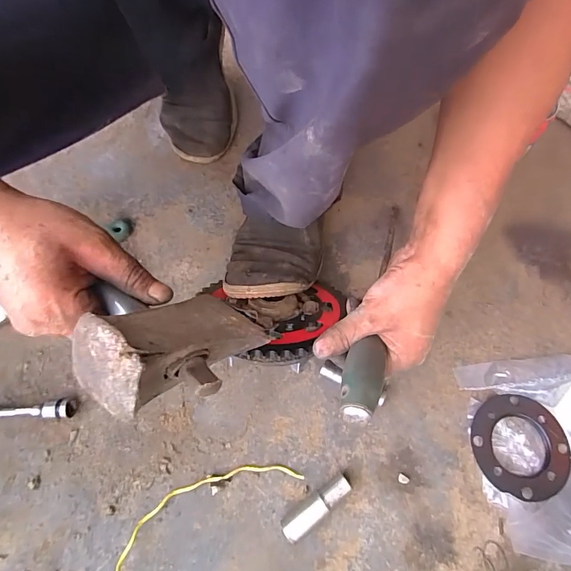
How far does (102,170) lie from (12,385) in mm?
290

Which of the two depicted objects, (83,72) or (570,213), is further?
(570,213)

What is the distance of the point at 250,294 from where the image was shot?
38.9 cm

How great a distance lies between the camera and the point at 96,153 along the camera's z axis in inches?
22.25

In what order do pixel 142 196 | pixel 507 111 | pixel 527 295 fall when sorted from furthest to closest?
pixel 142 196, pixel 527 295, pixel 507 111

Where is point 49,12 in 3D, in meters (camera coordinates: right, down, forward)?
(-0.204, -0.238, 0.356)

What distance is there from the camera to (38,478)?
0.432 meters

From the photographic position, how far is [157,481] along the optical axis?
1.387ft

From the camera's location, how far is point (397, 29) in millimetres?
119

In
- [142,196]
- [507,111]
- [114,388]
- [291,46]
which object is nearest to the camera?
[291,46]

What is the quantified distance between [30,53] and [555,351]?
0.618 m

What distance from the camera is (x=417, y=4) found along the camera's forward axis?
0.108 metres

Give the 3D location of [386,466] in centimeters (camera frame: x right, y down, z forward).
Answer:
(11.0, 19.4, 41.1)

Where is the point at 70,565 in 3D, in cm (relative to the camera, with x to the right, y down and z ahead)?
(-20.9, 27.5, 40.5)

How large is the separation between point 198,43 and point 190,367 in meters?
0.421

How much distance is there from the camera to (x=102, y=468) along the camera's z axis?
1.417 feet

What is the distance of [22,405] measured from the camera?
0.455 metres

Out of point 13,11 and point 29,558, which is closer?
point 13,11

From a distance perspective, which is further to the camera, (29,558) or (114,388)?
(29,558)

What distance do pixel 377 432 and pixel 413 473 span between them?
5.5 centimetres

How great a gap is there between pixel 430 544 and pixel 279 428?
0.190 meters

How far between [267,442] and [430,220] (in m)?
0.288

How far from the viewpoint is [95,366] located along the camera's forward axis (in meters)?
0.240
